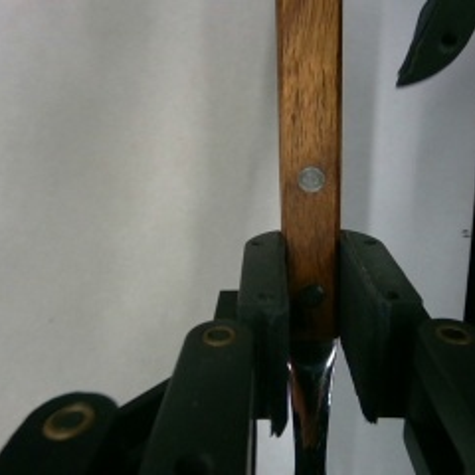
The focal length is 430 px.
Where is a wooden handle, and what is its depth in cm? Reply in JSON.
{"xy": [307, 22], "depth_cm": 8.5}
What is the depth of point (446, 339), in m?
0.066
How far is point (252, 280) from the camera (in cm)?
7.8
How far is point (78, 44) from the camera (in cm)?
16.4
